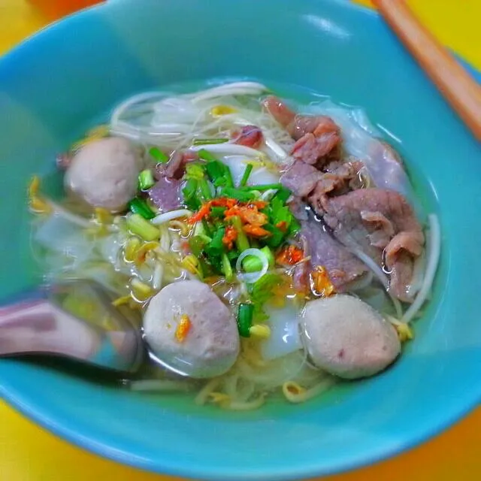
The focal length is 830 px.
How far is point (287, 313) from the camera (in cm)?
25.7
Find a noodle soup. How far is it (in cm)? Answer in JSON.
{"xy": [246, 241], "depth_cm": 25.8}
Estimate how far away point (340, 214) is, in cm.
26.5
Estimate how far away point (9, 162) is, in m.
0.26
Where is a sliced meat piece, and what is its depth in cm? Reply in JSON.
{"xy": [377, 229], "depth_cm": 26.7}
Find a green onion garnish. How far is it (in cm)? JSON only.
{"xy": [263, 187], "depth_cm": 27.1}
